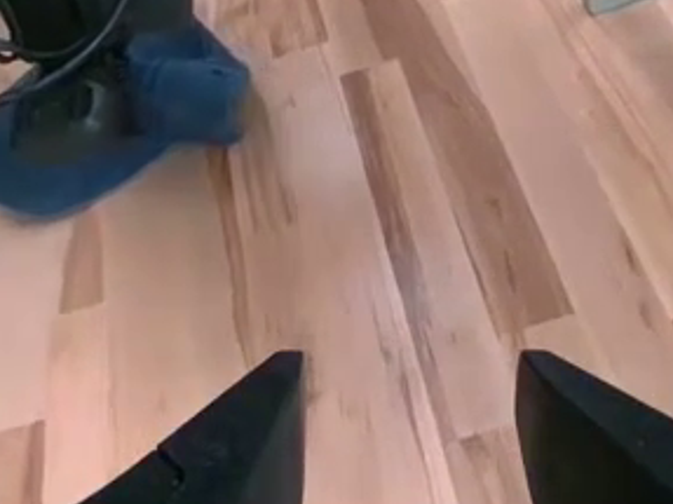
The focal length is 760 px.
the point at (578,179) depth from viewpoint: 0.450 m
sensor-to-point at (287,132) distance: 0.528 m
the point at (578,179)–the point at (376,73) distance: 0.167 m
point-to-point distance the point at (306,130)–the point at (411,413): 0.220 m
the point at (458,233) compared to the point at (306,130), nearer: the point at (458,233)
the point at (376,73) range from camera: 0.538 m
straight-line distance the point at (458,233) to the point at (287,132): 0.150 m
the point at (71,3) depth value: 0.419 m
